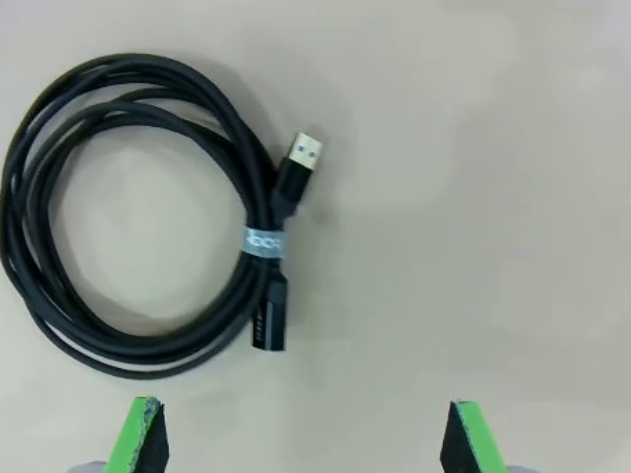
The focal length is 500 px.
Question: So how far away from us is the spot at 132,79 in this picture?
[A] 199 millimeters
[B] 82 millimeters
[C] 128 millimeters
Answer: [A] 199 millimeters

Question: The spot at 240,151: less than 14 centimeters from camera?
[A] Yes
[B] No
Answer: [B] No

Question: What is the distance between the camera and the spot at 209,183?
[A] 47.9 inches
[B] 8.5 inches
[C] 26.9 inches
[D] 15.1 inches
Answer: [B] 8.5 inches

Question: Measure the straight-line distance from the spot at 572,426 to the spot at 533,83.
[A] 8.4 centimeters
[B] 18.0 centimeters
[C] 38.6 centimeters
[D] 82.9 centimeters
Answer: [B] 18.0 centimeters

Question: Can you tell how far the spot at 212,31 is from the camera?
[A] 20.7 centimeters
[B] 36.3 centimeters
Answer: [A] 20.7 centimeters

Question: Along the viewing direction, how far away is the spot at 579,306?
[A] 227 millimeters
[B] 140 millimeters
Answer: [A] 227 millimeters

